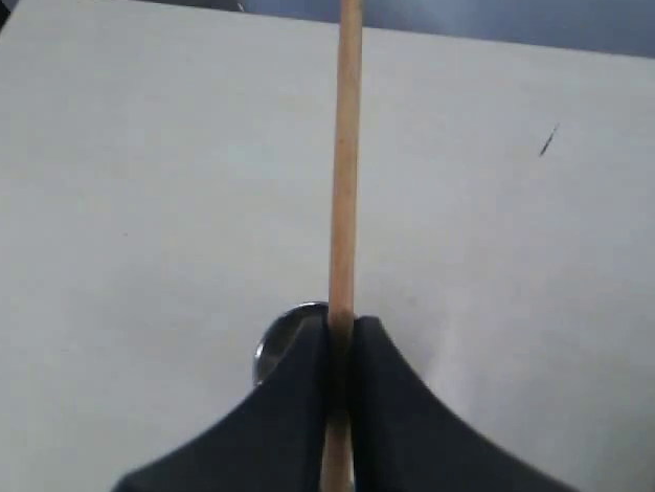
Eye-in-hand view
**Question:** Find the real distance, not the image one, between point <162, 334> and point <279, 297>.
**Answer:** ~3.7 in

**Question:** Taking depth into account, what's the distance between point <229, 103> and point <362, 405>?
**Answer:** About 15.0 in, straight-line.

**Question:** what depth is point <359, 183> at
**Answer:** 14.6 in or so.

**Question:** If I'm looking through this camera, how far away is point <510, 397>?
**Answer:** Around 11.8 in.

**Question:** Let me know the depth of point <229, 103>.
**Answer:** 16.8 in from the camera.

**Question:** Please report the distance between the lens and point <162, 334>.
**Answer:** The depth is 14.9 in.

